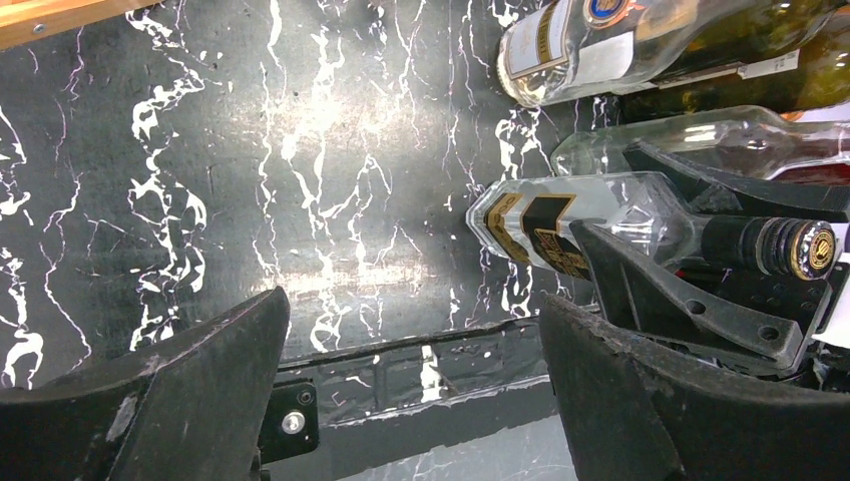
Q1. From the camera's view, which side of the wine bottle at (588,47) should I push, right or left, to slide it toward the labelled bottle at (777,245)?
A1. left

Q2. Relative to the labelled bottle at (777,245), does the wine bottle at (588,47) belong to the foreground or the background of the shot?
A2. the background

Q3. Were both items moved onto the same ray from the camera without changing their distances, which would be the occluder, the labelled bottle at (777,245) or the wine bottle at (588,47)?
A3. the labelled bottle

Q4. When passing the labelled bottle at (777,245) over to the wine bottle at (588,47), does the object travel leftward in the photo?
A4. yes

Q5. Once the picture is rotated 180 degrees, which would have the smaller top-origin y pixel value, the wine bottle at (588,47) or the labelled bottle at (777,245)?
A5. the labelled bottle

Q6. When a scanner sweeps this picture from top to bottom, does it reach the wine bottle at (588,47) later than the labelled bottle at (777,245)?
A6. no

